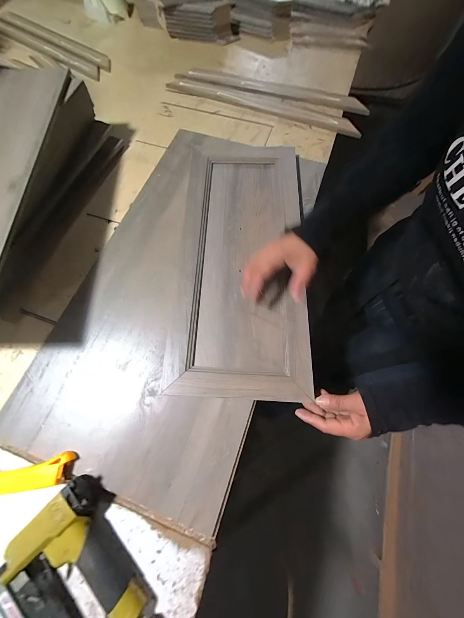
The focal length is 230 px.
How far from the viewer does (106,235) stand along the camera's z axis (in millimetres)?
478

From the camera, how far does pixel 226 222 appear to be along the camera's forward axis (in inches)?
18.29

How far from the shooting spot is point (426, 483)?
73.6cm

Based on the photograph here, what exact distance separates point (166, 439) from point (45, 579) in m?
0.206

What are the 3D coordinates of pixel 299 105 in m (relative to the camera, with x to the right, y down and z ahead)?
(0.176, -0.530, 0.601)

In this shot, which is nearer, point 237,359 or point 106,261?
point 237,359

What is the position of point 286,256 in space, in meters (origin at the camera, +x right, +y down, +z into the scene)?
(0.080, -0.078, 0.341)

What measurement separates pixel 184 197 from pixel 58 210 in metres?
0.255

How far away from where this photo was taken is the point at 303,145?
0.562m

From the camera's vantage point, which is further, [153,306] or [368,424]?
[153,306]

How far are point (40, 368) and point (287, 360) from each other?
407 mm

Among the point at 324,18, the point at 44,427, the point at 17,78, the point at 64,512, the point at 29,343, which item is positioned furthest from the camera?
the point at 324,18

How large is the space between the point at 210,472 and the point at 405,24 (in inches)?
62.77

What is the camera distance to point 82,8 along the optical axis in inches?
29.23

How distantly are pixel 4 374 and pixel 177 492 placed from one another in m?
0.343

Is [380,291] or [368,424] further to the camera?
[380,291]

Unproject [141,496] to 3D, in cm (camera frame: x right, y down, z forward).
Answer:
(-12.7, 26.6, 32.6)

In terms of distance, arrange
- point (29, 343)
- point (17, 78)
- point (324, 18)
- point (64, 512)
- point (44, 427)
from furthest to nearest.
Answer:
point (324, 18) → point (17, 78) → point (29, 343) → point (44, 427) → point (64, 512)

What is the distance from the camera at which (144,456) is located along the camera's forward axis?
13.52 inches

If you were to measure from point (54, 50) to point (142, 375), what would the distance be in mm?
968

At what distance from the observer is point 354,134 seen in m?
0.569

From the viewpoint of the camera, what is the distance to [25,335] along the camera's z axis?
406mm

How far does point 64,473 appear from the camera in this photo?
1.083 ft
